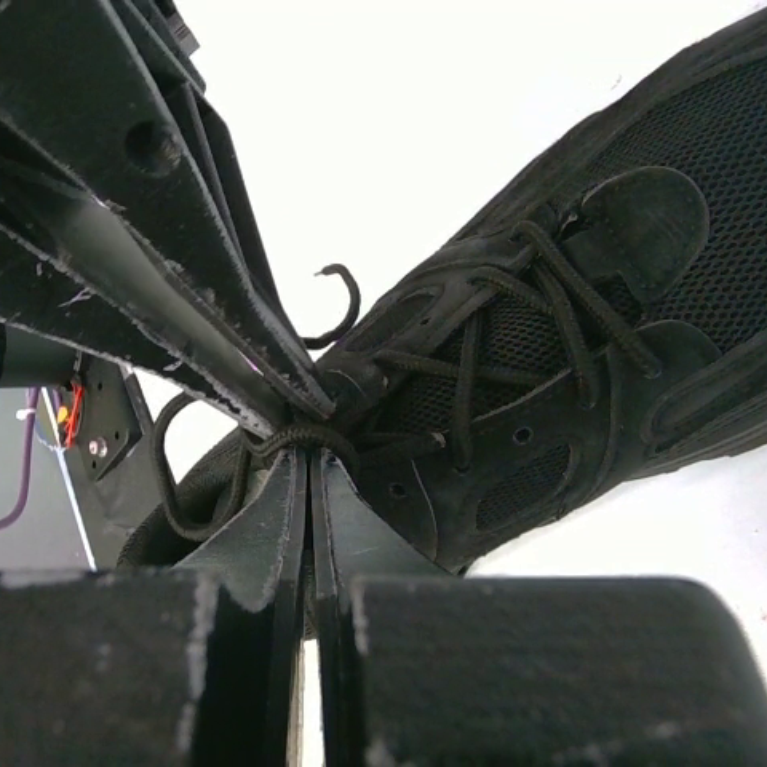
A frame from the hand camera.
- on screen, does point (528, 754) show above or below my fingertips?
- Point (528, 754) appears below the fingertips in the 2D image.
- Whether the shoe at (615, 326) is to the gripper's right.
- Yes.
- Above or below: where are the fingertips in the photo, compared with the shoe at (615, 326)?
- The fingertips appear below the shoe at (615, 326) in the photo.
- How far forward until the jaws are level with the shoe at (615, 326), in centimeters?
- The shoe at (615, 326) is 1.1 cm ahead.
